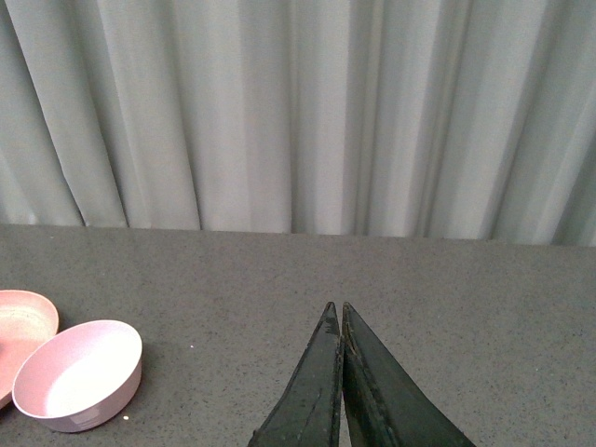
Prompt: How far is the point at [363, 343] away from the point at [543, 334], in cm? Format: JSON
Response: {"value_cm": 51.5}

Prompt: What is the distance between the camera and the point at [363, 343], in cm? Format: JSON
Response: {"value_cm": 8.2}

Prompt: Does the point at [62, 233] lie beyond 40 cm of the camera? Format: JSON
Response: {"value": true}

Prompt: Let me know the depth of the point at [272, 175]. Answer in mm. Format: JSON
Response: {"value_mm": 647}

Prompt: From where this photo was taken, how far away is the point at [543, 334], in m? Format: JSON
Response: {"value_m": 0.480}

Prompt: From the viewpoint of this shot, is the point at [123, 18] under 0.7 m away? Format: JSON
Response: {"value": true}

